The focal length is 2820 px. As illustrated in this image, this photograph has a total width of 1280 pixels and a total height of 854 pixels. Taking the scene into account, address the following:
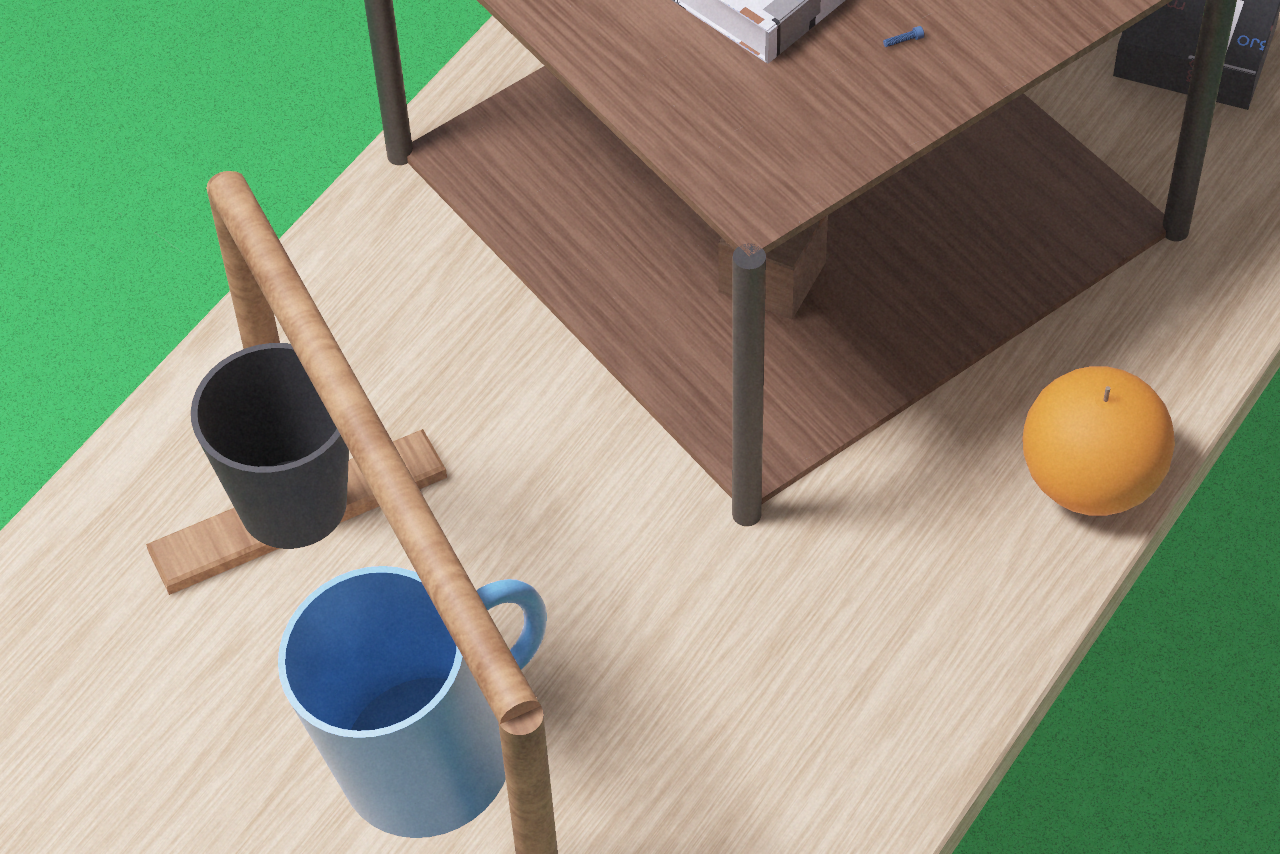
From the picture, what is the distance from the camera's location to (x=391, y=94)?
159.7 centimetres

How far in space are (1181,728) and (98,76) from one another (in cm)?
113.3

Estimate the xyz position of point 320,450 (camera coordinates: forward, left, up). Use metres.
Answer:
(1.224, 0.139, -0.010)

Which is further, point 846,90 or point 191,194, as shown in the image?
point 191,194

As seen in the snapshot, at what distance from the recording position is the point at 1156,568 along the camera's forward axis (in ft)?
7.269

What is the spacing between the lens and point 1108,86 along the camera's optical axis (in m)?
1.668

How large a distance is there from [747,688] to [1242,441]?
0.963m

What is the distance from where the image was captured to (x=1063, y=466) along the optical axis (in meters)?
1.445

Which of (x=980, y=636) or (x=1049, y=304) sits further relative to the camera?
(x=1049, y=304)

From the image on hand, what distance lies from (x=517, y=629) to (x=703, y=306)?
229 mm

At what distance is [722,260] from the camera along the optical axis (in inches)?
61.08

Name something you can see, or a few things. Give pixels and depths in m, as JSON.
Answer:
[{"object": "bolt", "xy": [905, 36], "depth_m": 1.395}, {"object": "mug", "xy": [384, 677], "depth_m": 1.252}]

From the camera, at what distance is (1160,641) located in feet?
7.141

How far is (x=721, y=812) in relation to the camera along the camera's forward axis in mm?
1393

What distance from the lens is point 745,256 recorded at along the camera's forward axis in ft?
4.335

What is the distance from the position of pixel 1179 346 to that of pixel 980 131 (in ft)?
0.604

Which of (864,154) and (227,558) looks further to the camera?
(227,558)

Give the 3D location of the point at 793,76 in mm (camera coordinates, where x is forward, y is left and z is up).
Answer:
(1387, -76, 172)
